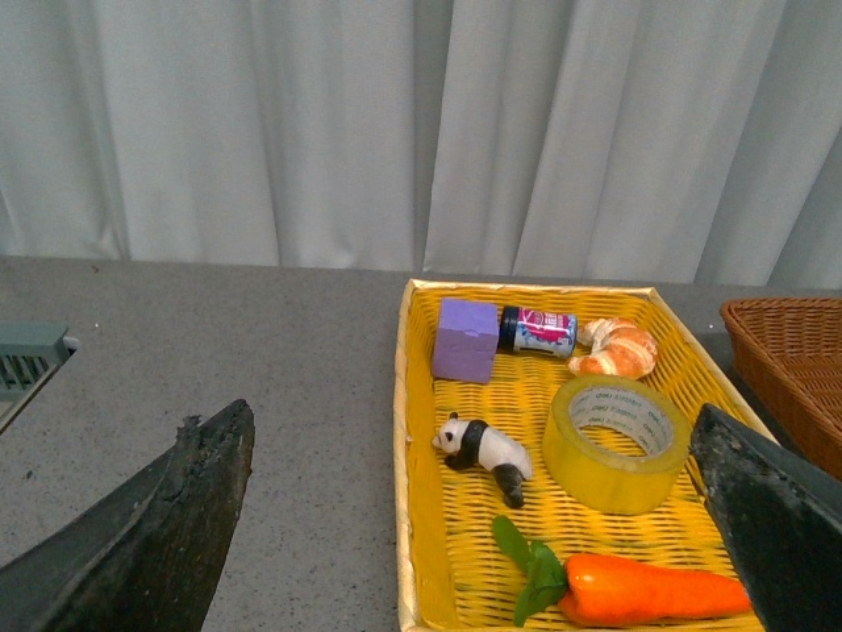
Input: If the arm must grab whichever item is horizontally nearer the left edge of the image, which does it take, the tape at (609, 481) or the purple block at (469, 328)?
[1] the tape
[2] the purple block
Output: 2
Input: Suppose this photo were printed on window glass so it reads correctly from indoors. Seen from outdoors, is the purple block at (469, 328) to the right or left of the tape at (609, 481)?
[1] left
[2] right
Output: 2
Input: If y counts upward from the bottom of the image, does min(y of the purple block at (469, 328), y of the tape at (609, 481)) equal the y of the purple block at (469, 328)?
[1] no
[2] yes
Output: 1
